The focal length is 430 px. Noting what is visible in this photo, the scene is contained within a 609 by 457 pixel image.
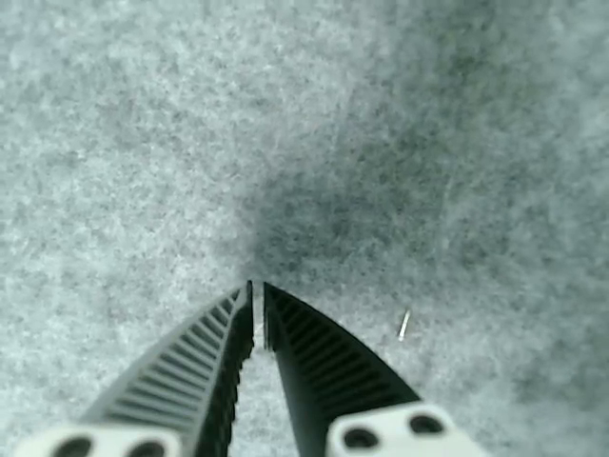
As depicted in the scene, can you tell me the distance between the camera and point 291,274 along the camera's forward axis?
115 mm

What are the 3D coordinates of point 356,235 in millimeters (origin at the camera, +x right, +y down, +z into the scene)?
(16, 3, 112)

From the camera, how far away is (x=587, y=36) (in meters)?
0.098

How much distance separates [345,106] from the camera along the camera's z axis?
10.4 cm

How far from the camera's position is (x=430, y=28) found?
99mm

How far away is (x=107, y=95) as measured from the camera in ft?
0.344

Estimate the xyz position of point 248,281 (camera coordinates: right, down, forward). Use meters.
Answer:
(-0.012, 0.015, 0.115)

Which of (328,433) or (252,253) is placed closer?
(328,433)

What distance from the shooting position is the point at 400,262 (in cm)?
11.3

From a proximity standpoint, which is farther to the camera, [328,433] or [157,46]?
[157,46]

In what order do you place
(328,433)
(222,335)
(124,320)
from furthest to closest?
1. (124,320)
2. (222,335)
3. (328,433)

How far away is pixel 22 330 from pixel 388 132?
114 mm

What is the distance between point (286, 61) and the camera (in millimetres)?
101

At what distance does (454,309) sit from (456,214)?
26mm

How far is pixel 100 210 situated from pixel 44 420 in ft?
0.226

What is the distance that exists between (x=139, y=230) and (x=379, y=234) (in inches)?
2.46

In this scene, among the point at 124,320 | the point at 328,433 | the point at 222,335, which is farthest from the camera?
the point at 124,320

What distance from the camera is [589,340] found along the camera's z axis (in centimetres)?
12.1

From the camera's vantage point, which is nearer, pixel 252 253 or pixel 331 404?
pixel 331 404

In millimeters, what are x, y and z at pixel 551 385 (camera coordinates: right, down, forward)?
(73, 46, 124)

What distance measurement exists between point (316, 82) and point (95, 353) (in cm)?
9.5

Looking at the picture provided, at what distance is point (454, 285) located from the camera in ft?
0.377

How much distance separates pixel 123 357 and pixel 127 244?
3.3cm
